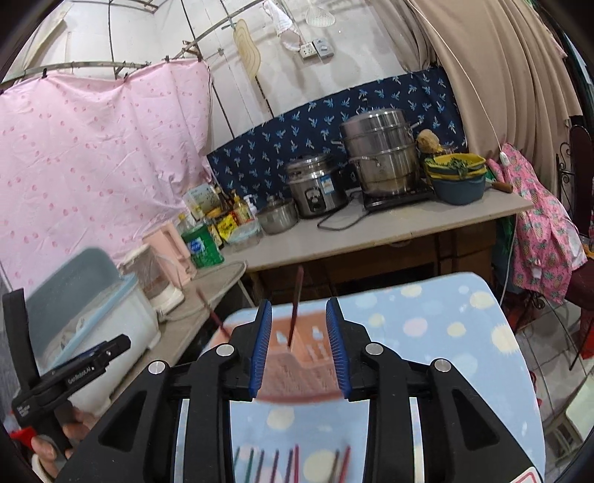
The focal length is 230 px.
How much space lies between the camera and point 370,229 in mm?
736

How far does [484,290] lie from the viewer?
0.35 m

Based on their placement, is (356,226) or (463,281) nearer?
(463,281)

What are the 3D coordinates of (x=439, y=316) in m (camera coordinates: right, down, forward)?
(0.264, 0.126, 0.362)

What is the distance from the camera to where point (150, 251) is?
66.1cm

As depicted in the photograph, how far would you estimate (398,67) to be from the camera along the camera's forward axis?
2.857 ft

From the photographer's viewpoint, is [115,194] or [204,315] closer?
[204,315]

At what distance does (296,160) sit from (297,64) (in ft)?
2.10

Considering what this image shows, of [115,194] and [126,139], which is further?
[126,139]

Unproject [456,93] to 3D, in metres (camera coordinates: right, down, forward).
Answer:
(0.721, -0.717, 0.678)

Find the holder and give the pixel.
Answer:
(300, 356)

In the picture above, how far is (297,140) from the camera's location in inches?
43.80

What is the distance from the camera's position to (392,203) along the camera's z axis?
0.80m

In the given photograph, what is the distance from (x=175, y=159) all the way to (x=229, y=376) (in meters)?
1.26

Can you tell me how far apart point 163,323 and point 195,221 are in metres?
0.72

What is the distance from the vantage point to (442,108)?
77.1cm

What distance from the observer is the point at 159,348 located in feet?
1.59

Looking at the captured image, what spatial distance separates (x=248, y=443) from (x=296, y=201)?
930 millimetres
